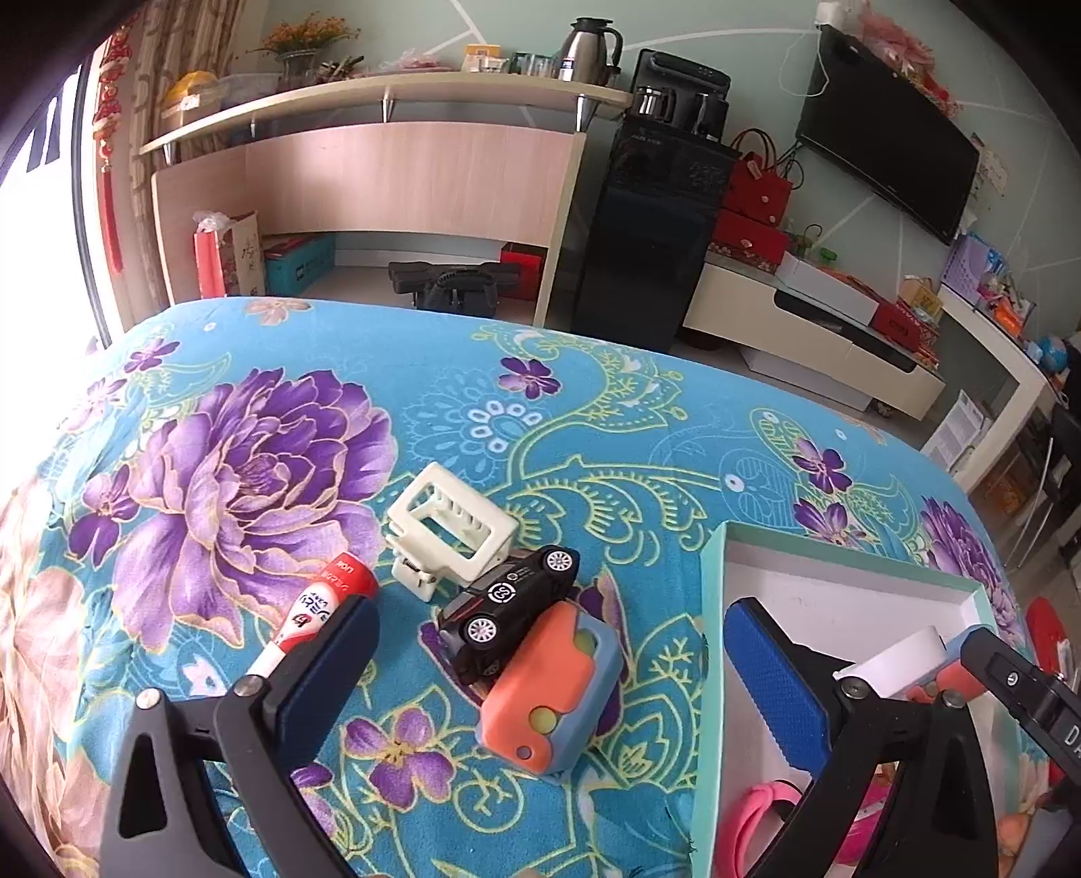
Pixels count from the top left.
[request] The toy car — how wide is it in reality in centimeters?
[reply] 2.9 centimeters
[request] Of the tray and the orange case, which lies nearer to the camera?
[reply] the orange case
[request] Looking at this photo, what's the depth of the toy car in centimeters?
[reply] 14.9 centimeters
